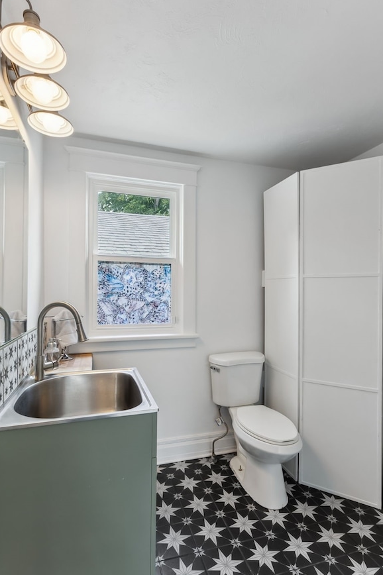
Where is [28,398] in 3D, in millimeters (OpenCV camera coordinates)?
(-743, 507, 1356)

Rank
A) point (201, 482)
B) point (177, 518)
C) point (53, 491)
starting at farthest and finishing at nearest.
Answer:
1. point (201, 482)
2. point (177, 518)
3. point (53, 491)

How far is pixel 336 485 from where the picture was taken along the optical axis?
1.95m

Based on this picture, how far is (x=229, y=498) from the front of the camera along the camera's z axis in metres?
1.91

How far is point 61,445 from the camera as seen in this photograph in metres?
1.04

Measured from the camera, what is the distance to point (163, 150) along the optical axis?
2.37m

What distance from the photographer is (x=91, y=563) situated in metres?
1.05

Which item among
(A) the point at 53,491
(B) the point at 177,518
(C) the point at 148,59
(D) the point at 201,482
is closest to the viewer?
(A) the point at 53,491

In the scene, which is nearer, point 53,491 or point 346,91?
point 53,491

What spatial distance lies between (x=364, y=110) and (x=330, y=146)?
0.48 m

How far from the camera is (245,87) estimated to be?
163 cm

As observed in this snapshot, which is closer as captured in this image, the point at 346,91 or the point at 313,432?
the point at 346,91

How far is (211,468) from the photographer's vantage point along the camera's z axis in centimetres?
224

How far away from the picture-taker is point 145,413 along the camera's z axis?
112cm

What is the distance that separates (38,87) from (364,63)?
1.50 meters

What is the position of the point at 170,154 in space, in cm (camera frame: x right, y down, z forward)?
(-17, -107, 238)

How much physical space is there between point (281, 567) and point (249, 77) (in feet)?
8.02

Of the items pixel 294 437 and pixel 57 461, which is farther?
pixel 294 437

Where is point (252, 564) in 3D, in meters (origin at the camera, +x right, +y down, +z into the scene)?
(0.30, 1.35, 1.44)

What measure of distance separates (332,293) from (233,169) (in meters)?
1.34

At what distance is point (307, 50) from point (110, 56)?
921mm

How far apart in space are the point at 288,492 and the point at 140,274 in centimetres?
186

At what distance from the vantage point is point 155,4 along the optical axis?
1162 mm
